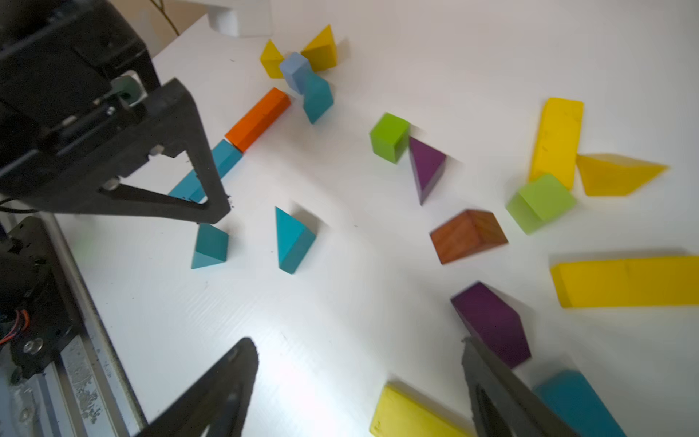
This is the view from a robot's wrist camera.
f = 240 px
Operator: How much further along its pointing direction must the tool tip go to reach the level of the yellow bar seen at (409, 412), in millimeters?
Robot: 31 mm.
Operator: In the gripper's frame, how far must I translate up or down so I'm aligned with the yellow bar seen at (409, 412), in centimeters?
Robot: Down by 10.1 cm.
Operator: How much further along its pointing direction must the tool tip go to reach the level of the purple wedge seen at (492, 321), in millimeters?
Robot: 58 mm.
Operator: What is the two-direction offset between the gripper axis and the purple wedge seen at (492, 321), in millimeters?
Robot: Right by 93 mm, down by 49 mm.
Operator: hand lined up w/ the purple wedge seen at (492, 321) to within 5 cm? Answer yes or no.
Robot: No.
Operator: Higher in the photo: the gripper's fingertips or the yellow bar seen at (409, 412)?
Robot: The gripper's fingertips.
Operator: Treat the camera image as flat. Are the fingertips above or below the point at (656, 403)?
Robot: Above.
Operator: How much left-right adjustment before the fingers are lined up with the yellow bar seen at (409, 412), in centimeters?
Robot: Right by 3.6 cm.
